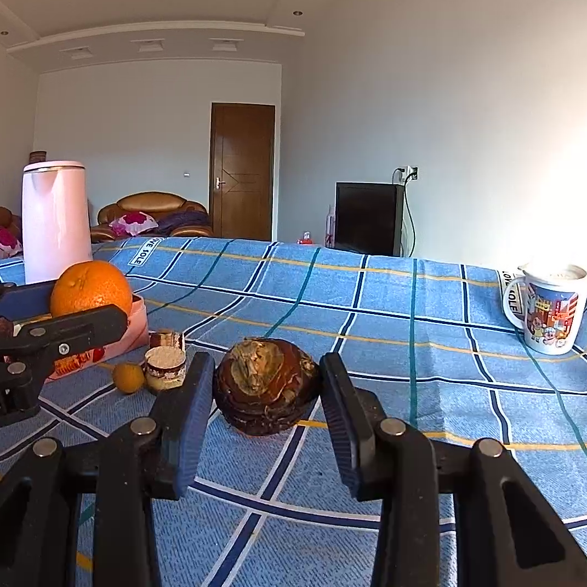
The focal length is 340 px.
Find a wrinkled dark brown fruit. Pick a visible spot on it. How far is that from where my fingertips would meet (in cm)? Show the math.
Where the fingertips would meet: pixel (267, 367), depth ≈ 12.9 cm
Wrinkled dark brown fruit: pixel (267, 382), depth ≈ 10.6 cm
Forward = object depth − fingertip depth = 10.6 − 12.9 = -2.3 cm
Right of the fingertips ≈ 0.0 cm
Down from the fingertips ≈ -0.1 cm
Straight-line distance = √(forward² + right² + down²) = √((-2.3)² + 0.0² + (-0.1)²) = 2.3 cm
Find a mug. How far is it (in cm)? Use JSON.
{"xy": [545, 306], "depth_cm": 28.2}
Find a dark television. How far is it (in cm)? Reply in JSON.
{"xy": [368, 212], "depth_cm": 185.4}
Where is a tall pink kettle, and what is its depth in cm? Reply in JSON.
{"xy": [55, 187], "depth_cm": 46.0}
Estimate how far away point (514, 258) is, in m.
1.035
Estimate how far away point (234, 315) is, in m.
0.411
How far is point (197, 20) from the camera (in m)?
2.943
